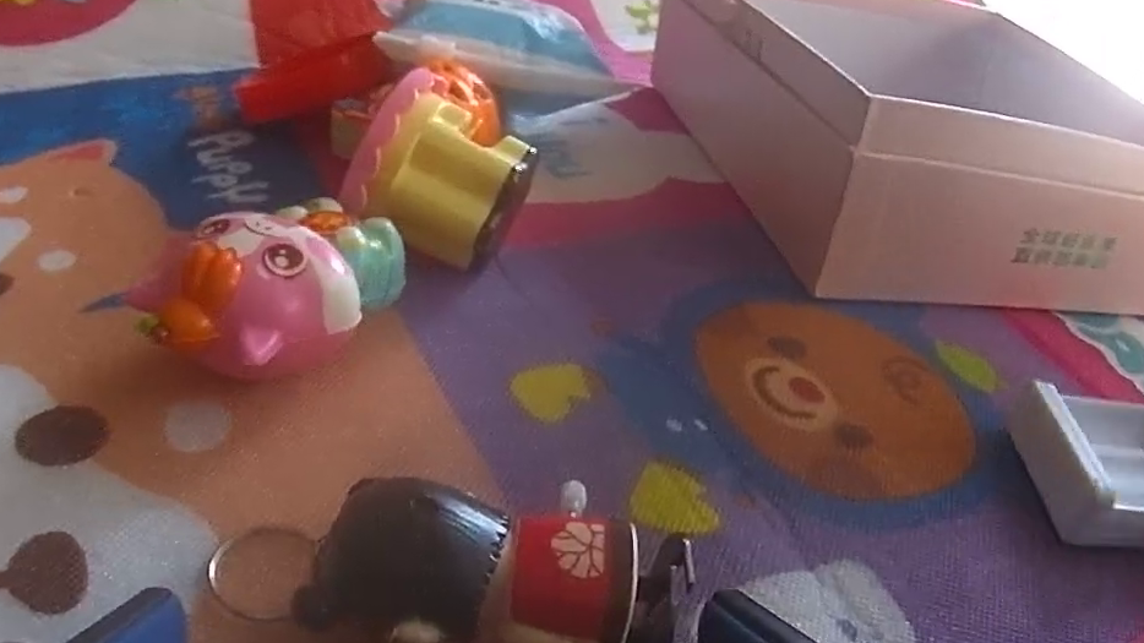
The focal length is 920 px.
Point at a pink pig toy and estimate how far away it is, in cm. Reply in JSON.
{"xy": [261, 292], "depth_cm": 19.6}
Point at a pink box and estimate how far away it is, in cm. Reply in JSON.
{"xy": [914, 147], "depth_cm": 23.9}
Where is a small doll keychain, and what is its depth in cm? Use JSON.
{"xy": [418, 562], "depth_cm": 14.8}
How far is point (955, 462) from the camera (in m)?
0.212
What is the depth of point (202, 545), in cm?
18.1
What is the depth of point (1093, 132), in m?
0.334
